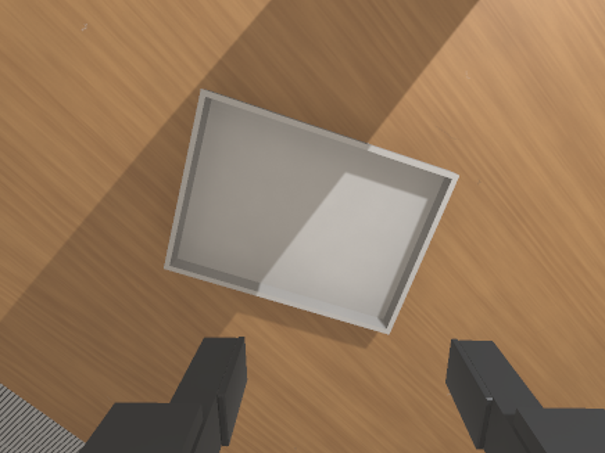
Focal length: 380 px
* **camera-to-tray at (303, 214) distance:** 242 mm
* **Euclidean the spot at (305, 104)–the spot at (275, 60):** 29 mm
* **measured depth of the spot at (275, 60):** 220 mm
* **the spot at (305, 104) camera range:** 226 mm
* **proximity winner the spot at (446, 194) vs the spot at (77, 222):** The spot at (446, 194)
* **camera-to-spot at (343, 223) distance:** 242 mm
